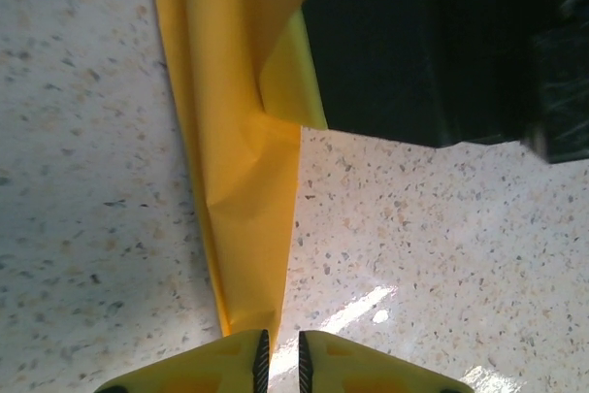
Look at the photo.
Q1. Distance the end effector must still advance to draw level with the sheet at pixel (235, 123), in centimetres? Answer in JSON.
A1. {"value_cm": 6.9}

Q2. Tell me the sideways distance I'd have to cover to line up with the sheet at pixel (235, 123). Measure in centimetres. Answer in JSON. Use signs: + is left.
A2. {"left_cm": 1.8}

